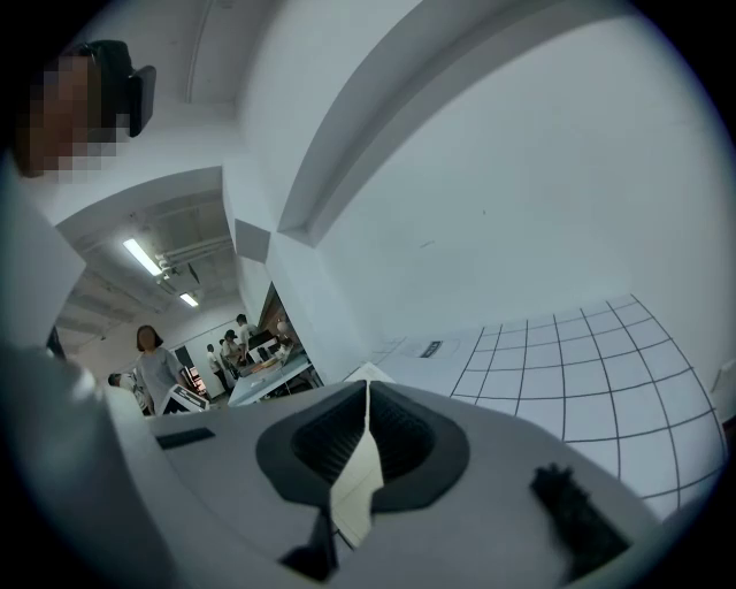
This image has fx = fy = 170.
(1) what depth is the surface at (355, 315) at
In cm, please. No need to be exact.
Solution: Its depth is about 86 cm.
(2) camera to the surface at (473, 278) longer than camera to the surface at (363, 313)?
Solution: no
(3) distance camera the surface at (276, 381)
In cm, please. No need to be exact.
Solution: 104 cm from the camera.
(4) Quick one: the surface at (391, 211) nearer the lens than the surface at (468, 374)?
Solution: no
